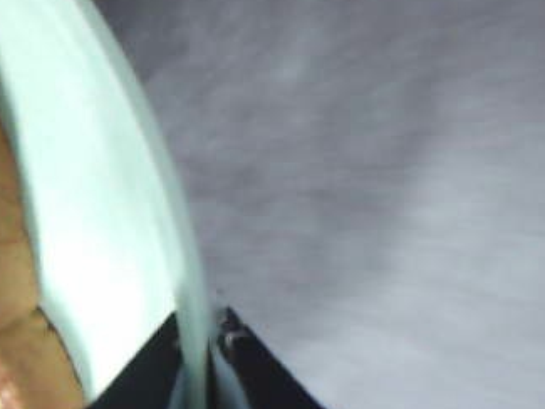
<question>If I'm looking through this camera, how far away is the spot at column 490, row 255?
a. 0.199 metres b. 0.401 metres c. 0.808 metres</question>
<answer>a.</answer>
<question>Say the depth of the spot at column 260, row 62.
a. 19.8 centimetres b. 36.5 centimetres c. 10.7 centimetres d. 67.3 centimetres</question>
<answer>a.</answer>
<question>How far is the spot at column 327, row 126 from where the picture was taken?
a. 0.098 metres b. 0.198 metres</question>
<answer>b.</answer>
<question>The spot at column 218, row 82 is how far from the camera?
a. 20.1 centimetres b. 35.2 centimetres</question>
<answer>a.</answer>
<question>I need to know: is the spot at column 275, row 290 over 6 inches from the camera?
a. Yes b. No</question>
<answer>a.</answer>
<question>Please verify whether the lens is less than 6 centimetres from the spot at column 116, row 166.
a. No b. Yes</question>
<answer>a.</answer>
